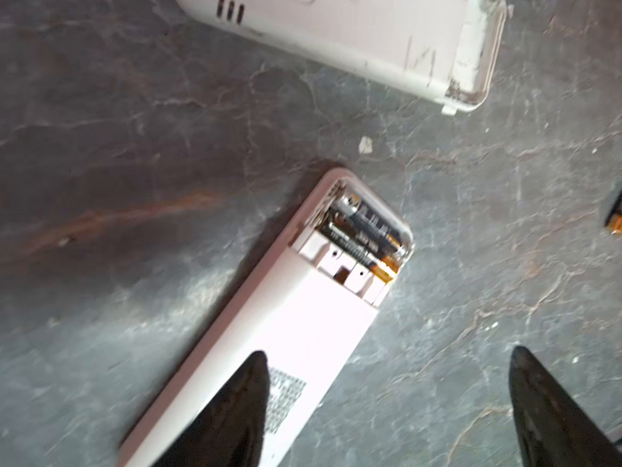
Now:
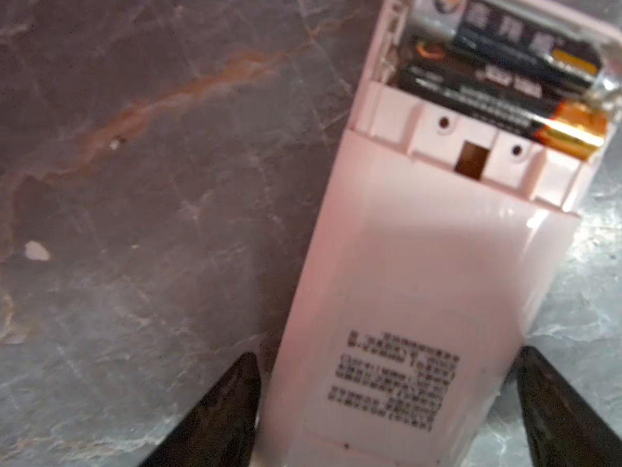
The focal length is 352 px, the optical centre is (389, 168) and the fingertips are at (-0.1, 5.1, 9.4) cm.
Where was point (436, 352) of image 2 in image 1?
[295, 380]
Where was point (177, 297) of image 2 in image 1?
[84, 364]
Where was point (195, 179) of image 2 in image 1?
[133, 270]
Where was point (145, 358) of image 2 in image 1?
[27, 427]
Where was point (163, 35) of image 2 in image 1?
[137, 170]
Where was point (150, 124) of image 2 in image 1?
[104, 228]
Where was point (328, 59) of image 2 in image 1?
[255, 200]
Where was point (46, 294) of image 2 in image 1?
out of view
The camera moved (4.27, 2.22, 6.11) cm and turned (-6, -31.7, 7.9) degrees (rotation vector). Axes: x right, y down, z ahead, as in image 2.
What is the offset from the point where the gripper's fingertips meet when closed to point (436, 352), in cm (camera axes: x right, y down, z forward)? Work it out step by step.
Same point in image 1: (295, 380)
Lens distortion: small
Without the rotation = (295, 380) rotated by (6, 31.7, -7.9) degrees = (522, 335)
Disparity in x = 522 - 436 = 86 px
Pixels from centre = 522 - 389 = 133 px
Depth = (focal length · move right - pixels from centre · move ahead) / disparity = (352 · 4.27 - 133 · 6.11) / 86 = (1503.04 - 812.63) / 86 = 690.41 / 86 = 8.0 cm
Right of the camera ≈ 1.1 cm
Down from the camera ≈ 3.9 cm
Offset = (right, down, depth) - fingertips = (1.1, 3.9, 8.0) - (-0.1, 5.1, 9.4) = (1.2, -1.2, -1.4) cm
Between the fingers? maybe
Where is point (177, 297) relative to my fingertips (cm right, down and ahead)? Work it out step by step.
Same point in image 1: (84, 364)
Lens distortion: small
Without the rotation = (84, 364) rotated by (6, 31.7, -7.9) degrees = (356, 300)
Disparity in x = 356 - 177 = 179 px
Pixels from centre = 356 - 389 = -33 px
Depth = (focal length · move right - pixels from centre · move ahead) / disparity = (352 · 4.27 - (-33) · 6.11) / 179 = (1503.04 - (-201.63)) / 179 = 1704.67 / 179 = 9.5 cm
Right of the camera ≈ -5.7 cm
Down from the camera ≈ 3.2 cm
Offset = (right, down, depth) - fingertips = (-5.7, 3.2, 9.5) - (-0.1, 5.1, 9.4) = (-5.6, -1.9, 0.1) cm
Between the fingers? no
